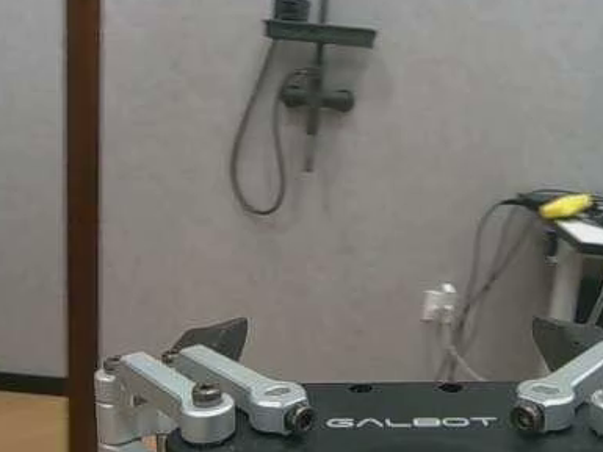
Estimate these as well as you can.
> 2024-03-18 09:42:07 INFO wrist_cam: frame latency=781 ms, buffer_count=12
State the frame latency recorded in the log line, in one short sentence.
The frame latency is 781 ms.
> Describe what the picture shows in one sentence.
A silver and black gripper is at the bottom of the view, facing a plain grey wall with a dark shower fixture and hose, and a table edge with cables and a yellow object is at the right.
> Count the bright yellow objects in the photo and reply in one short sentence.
There is one bright yellow object.
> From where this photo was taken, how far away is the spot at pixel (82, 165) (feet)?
3.0 ft
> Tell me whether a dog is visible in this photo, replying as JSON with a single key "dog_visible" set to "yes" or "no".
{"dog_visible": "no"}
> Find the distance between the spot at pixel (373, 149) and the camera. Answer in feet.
5.4 ft
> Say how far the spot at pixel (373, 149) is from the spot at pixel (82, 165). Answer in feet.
3.0 ft
